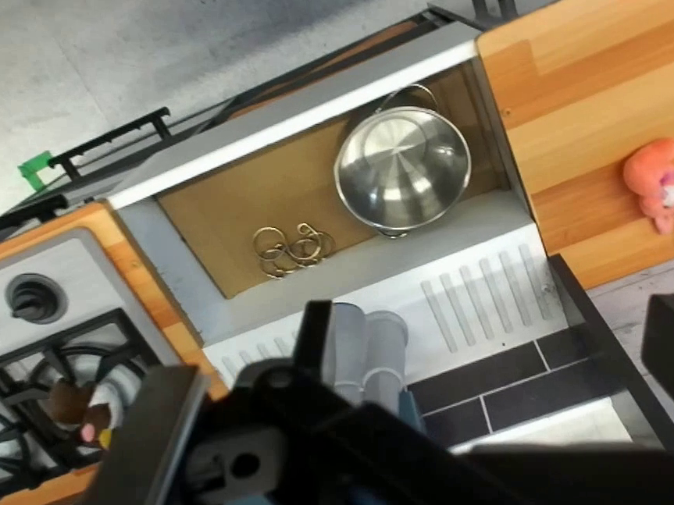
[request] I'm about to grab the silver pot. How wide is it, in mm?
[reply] 118
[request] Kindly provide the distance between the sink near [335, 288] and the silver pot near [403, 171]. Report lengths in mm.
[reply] 126
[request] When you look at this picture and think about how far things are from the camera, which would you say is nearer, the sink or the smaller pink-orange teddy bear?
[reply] smaller pink-orange teddy bear
